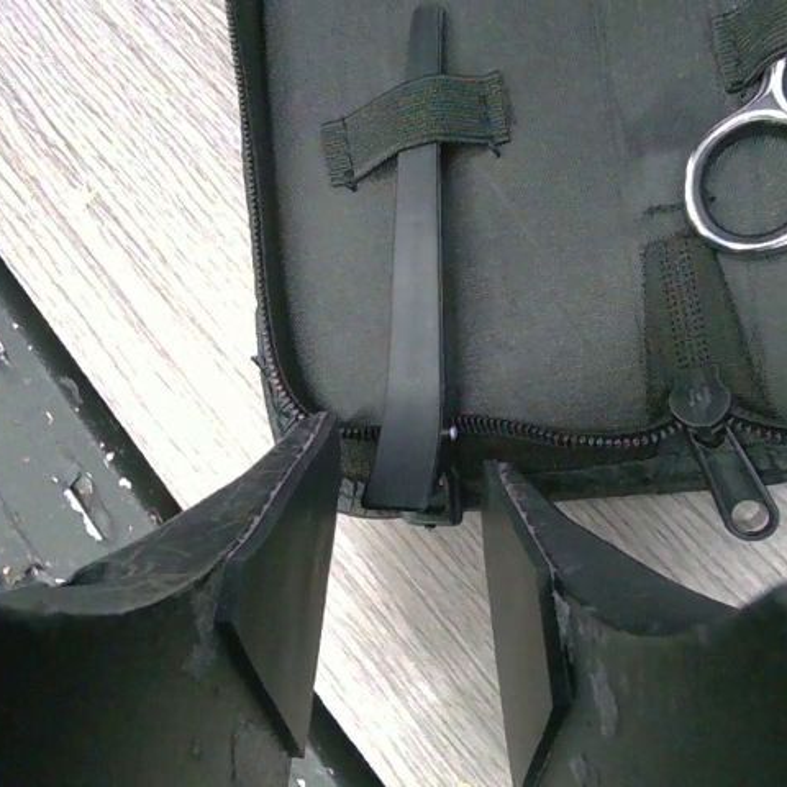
Lateral shift needed to align the end effector with the zip case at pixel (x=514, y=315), in m? Use signs: + is left.
-0.025
In gripper-forward terms, how far away is the zip case from the tips, in m?
0.030
